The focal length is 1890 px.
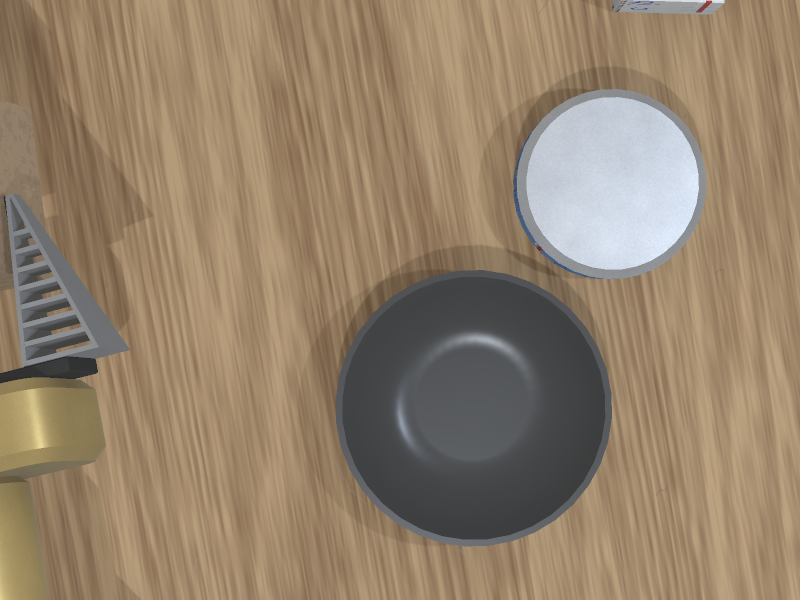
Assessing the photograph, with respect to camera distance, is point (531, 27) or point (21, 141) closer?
point (21, 141)

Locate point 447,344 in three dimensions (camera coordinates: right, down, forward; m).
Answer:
(0.022, 0.021, 0.873)

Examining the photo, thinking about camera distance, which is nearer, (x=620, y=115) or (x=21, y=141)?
(x=21, y=141)

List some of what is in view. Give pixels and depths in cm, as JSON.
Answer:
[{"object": "can", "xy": [609, 184], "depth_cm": 84.2}]

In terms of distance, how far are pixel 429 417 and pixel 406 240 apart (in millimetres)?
83

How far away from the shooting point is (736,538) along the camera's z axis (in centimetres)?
87.8

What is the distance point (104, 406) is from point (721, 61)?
0.33 meters

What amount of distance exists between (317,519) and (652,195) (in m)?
0.21

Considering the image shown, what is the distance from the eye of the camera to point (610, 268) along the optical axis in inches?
33.14

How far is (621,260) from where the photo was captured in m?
0.84

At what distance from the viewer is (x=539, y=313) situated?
33.78 inches

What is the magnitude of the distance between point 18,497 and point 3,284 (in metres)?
0.09

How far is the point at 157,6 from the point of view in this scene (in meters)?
0.88

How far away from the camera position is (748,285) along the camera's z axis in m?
0.88

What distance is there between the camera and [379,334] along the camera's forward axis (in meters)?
0.86

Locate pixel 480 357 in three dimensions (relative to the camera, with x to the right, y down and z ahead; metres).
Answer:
(0.037, 0.027, 0.873)

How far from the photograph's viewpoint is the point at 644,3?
847 mm

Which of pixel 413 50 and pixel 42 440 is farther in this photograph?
pixel 413 50
